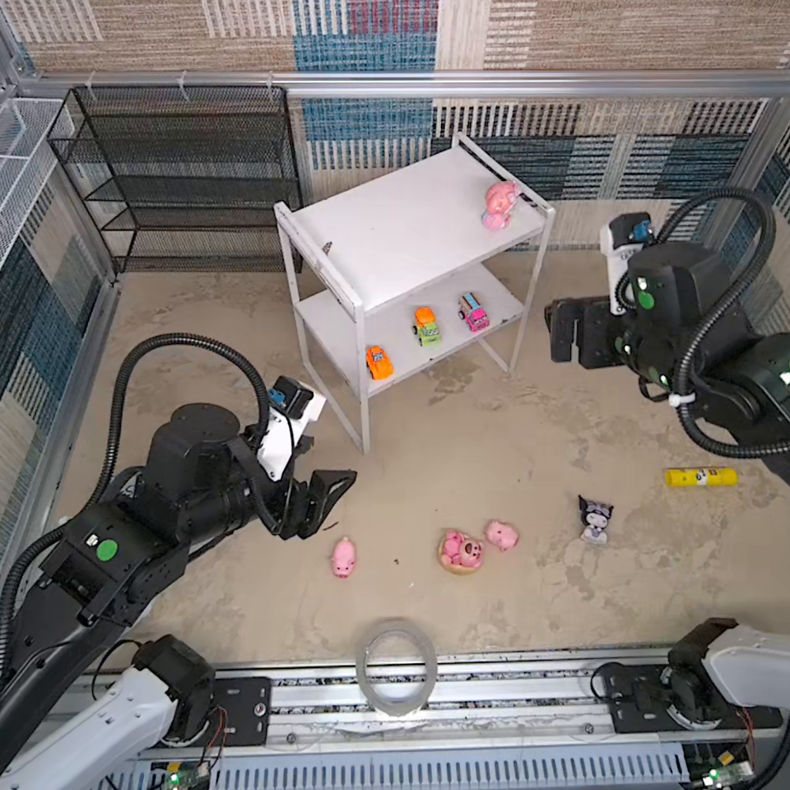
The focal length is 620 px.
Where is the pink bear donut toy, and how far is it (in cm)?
(460, 554), 83.7 cm
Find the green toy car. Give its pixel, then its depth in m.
(425, 327), 0.882 m
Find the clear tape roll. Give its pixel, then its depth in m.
(420, 638), 0.775 m
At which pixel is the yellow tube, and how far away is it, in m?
(676, 478), 0.914 m
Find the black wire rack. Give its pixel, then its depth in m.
(172, 177), 1.120 m
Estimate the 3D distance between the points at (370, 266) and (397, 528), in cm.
39.1
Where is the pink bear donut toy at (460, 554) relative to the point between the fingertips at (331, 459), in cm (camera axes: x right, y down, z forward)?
16.1, 16.0, 14.7
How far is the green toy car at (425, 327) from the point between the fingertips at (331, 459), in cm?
26.6
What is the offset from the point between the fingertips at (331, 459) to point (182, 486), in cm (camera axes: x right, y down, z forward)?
-10.1, -2.3, -19.6
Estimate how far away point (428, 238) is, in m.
0.784
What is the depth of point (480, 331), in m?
0.909
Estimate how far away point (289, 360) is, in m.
1.081
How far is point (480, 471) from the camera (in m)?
0.941
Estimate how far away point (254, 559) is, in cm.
86.6
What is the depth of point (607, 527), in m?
0.877
